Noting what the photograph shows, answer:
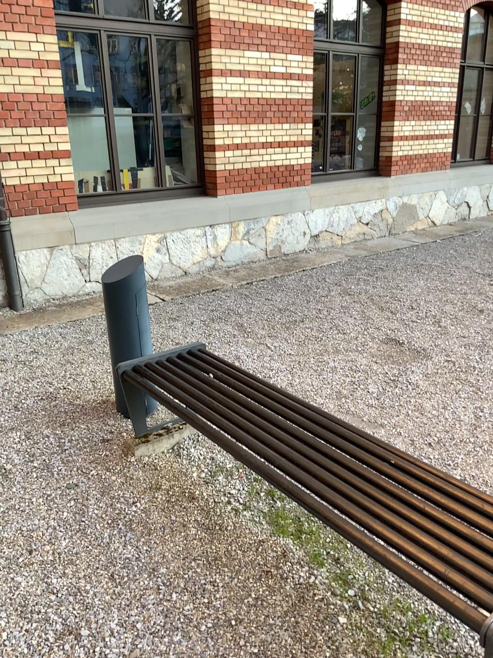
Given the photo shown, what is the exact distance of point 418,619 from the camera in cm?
188

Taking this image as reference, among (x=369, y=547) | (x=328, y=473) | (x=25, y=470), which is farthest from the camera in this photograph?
(x=25, y=470)

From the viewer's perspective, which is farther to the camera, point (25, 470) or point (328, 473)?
point (25, 470)

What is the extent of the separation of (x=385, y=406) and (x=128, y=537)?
1.82m

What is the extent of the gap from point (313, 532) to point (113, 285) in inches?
66.1

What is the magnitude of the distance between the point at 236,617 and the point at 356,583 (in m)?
0.47

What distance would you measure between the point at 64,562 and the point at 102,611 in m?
0.32

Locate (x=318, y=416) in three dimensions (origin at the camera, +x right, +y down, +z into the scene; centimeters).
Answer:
(31, 40, 232)

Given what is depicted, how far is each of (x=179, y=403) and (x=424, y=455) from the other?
1.36 m

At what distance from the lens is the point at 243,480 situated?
8.89ft

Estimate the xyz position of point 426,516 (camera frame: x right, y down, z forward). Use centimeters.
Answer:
(57, 61, 170)

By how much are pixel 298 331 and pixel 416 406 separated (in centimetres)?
148

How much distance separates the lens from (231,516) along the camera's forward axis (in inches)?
96.5

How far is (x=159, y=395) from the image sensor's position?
2.55m

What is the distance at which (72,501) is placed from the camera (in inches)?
100

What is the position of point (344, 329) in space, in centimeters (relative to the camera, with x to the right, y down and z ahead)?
(86, 6, 472)

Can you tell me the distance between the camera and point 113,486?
2658 mm

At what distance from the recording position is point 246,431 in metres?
2.21

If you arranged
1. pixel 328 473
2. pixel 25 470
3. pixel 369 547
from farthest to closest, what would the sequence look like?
pixel 25 470 → pixel 328 473 → pixel 369 547

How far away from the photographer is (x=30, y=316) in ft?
16.1

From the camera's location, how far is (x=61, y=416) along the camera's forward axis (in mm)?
3293

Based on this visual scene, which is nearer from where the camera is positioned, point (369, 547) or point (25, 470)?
point (369, 547)
